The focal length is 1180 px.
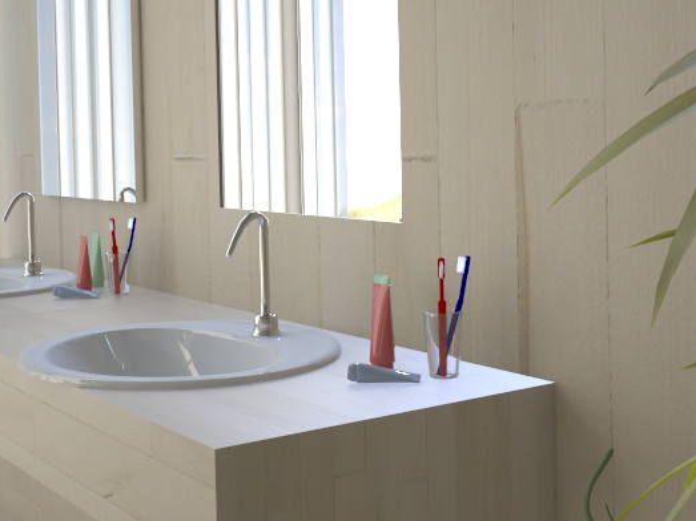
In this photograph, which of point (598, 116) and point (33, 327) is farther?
point (33, 327)

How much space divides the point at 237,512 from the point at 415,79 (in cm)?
79

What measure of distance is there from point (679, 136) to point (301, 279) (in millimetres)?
958

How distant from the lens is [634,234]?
1.52 meters

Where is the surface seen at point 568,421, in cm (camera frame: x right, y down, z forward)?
(31, 23, 165)

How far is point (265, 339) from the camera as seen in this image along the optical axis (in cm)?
203

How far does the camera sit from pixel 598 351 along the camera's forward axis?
1593 mm

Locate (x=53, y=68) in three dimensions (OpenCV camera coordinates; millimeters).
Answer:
(-792, -520, 3197)

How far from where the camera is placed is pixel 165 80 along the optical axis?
2.67 meters

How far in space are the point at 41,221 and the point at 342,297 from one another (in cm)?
157

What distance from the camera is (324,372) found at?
179 centimetres

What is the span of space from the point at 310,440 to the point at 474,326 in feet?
1.47

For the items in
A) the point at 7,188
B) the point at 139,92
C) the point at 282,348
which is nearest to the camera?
the point at 282,348

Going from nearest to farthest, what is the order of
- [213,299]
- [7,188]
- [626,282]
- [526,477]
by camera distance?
[626,282] → [526,477] → [213,299] → [7,188]

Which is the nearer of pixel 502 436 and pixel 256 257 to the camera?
pixel 502 436

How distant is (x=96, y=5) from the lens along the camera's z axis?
2.92 m

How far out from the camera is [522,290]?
1.71 meters

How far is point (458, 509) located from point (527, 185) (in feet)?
1.51

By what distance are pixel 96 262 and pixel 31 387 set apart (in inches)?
39.0

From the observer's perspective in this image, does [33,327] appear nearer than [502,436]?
No

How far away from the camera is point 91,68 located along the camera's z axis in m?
2.98

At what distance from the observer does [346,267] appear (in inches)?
82.8

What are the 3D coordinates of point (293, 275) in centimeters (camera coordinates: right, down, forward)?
(-10, 3, 226)
